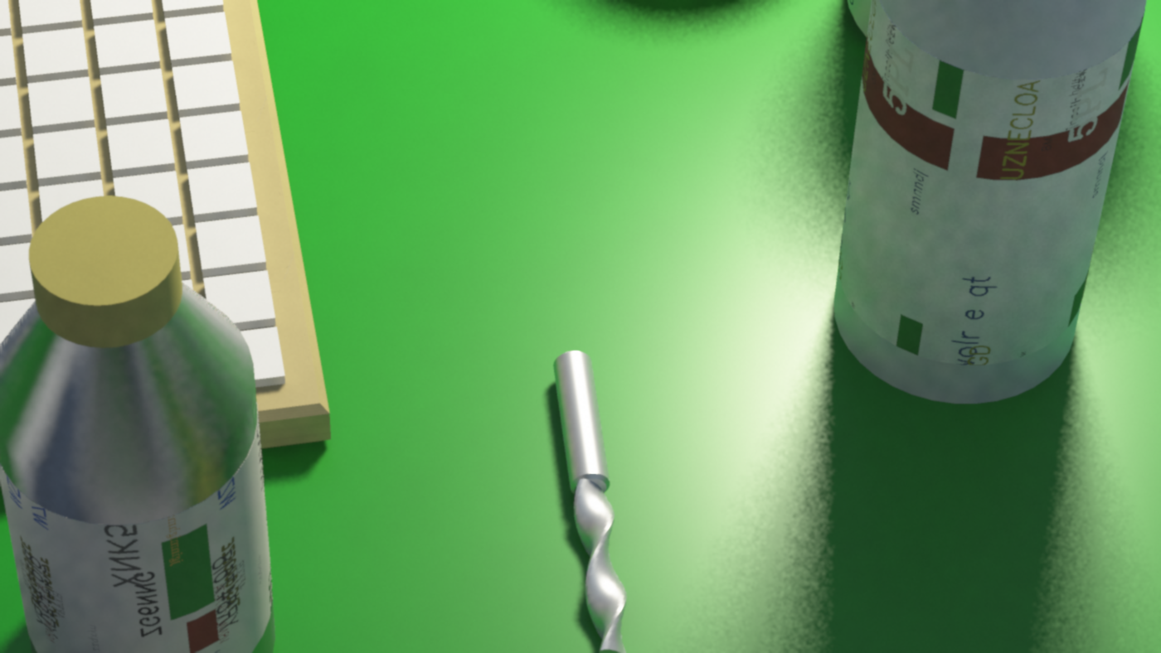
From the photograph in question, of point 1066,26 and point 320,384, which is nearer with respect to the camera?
point 1066,26

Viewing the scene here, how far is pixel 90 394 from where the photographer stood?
65.0cm

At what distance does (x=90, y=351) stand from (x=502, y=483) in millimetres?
157

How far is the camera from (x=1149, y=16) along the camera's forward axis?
893mm

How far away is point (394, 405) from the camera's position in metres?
0.794

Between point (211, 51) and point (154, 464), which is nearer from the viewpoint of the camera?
point (154, 464)

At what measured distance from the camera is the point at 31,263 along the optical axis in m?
0.641

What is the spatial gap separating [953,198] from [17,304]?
0.232 metres

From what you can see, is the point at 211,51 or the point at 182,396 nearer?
the point at 182,396

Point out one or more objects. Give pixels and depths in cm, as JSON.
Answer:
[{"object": "bottle", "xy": [131, 447], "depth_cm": 65.4}]

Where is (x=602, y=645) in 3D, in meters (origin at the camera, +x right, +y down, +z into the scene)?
(0.005, 0.074, 0.737)

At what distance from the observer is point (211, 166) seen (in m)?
0.822

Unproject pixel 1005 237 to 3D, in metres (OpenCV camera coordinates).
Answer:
(0.100, -0.021, 0.752)

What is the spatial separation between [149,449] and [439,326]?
16.6cm

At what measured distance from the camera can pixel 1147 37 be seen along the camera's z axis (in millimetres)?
887

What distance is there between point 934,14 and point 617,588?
6.06 inches

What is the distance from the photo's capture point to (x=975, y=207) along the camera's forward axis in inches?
29.34

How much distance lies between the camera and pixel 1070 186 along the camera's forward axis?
746 mm
